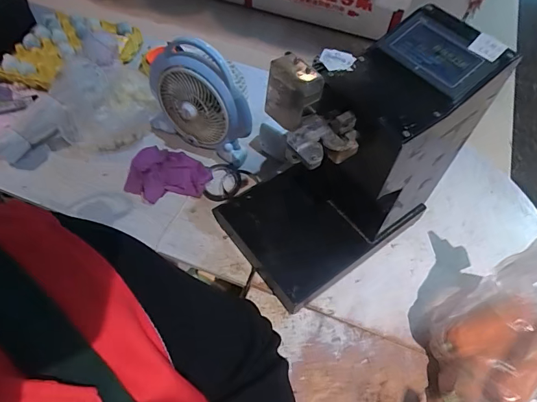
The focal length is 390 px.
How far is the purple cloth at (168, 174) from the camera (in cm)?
89.1
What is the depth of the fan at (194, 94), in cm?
87.3
